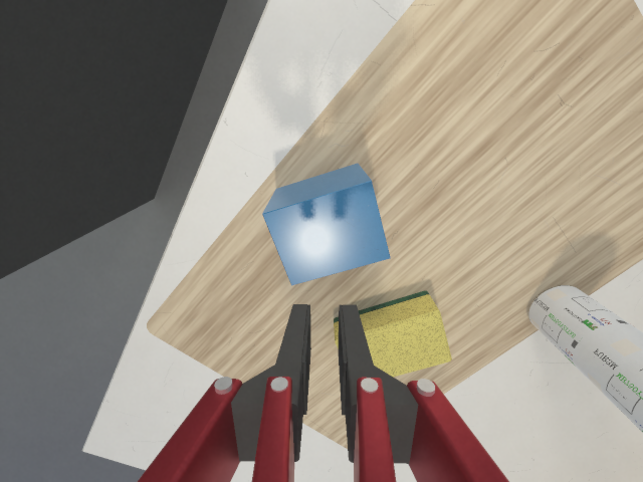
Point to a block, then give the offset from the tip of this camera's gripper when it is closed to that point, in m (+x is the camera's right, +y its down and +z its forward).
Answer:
[327,224], offset (0.002, -0.047, 0.063)

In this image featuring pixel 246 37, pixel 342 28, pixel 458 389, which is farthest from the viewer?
pixel 246 37

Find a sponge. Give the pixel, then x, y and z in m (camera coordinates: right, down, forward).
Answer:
[404,334], at (0.075, 0.085, 0.268)

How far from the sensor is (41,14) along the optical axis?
36.2cm

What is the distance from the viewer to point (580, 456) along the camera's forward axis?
0.40m

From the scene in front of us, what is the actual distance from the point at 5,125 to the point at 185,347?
1.263 ft

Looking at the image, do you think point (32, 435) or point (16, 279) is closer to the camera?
point (16, 279)

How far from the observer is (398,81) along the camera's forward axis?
0.22m

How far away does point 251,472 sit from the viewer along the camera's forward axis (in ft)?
1.32

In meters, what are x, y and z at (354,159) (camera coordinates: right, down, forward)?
(0.026, -0.066, 0.239)

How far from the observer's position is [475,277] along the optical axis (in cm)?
28.4

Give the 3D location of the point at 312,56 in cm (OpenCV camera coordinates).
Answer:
(-0.6, -13.1, 21.1)

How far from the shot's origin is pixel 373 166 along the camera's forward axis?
0.793ft

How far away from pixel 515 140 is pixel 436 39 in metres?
0.10

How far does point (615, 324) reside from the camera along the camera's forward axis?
0.758ft

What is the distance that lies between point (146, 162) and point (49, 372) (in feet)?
3.86

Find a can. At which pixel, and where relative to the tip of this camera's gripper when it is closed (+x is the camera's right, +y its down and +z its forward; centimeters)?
[595, 344], offset (20.9, 4.3, 10.3)

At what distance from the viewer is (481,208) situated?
0.843 feet

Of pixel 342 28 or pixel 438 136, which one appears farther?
pixel 438 136

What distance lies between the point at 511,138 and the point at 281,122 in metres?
0.18
